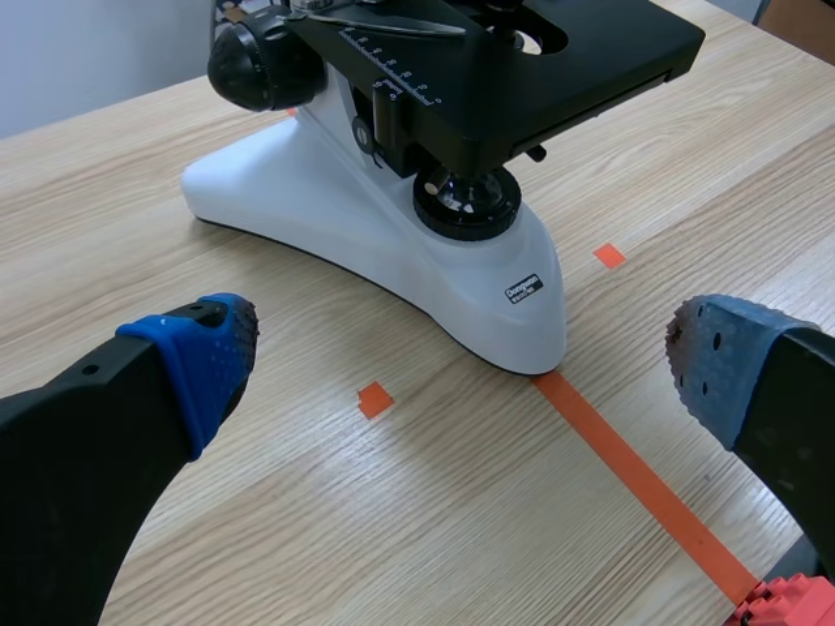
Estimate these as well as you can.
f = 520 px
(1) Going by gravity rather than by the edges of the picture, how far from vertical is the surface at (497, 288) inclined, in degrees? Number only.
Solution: 70
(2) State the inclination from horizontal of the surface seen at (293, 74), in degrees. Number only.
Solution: 80
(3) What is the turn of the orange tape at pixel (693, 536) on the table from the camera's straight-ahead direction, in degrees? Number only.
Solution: 39
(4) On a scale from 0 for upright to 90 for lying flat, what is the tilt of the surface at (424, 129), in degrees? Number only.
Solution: 0
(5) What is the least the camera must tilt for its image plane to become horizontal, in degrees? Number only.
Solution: 35
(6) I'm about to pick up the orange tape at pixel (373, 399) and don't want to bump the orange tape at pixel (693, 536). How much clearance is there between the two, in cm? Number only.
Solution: 9
